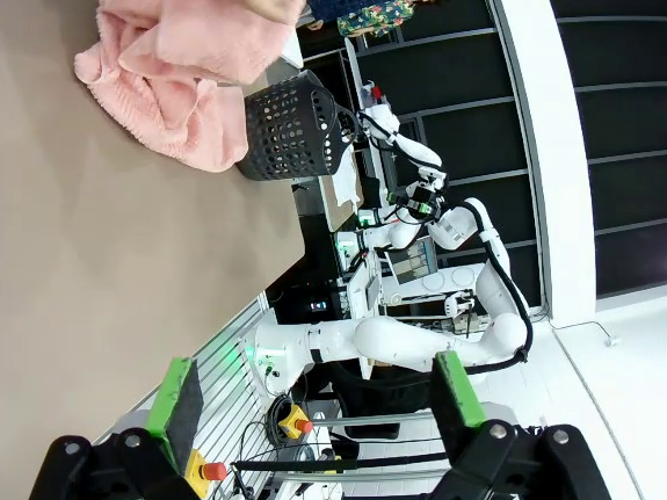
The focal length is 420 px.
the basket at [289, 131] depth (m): 0.80
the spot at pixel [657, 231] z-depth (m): 3.86
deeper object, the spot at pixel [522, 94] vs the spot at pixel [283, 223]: spot at pixel [522, 94]
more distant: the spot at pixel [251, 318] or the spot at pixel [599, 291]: spot at pixel [599, 291]
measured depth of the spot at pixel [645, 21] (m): 3.20
